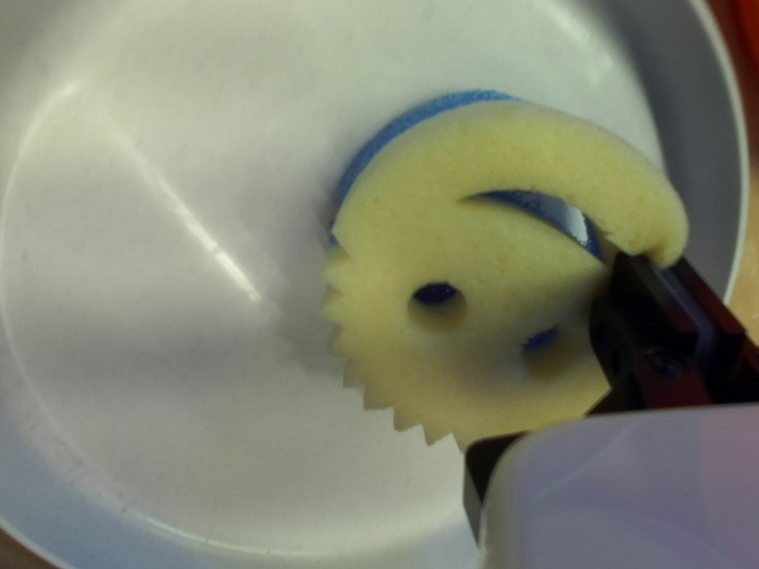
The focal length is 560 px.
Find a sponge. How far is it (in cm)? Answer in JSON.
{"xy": [485, 237], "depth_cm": 13.9}
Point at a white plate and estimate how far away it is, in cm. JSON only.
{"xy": [148, 380], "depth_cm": 17.7}
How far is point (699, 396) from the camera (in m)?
0.102
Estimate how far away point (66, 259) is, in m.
0.156
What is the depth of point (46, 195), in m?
0.147
